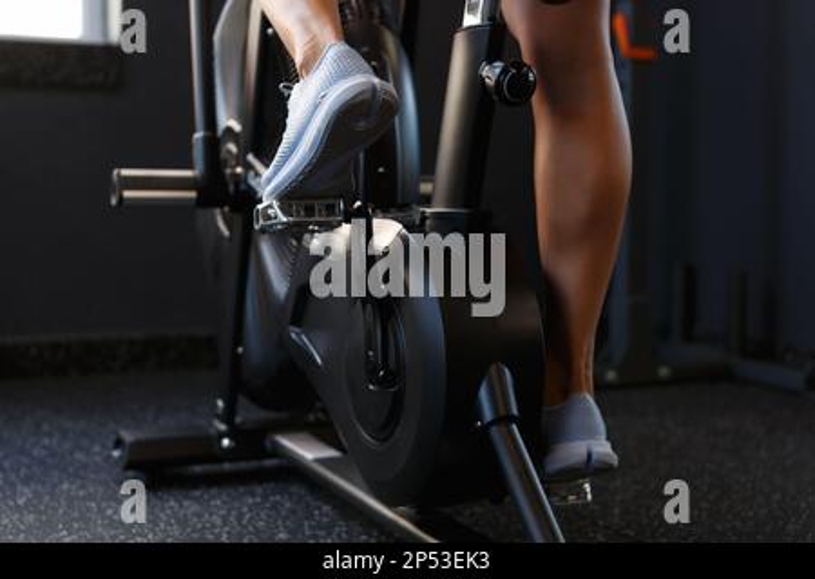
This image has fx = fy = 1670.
Seen from the camera, the gray sneaker at pixel [328, 127] lies at a depth of 2.30 meters.
Along the camera's viewing axis, the point at [455, 134] is 2.48 meters out.
The metal support bar at pixel [515, 455] is at a depth of 2.34 meters.
From the viewpoint of this photo, the point at [596, 181] is 2.50 meters away.
The camera sees the point at [520, 373] at a depth of 2.41 meters.
The distance between the lens and the point at [350, 201] is 2.56 meters.
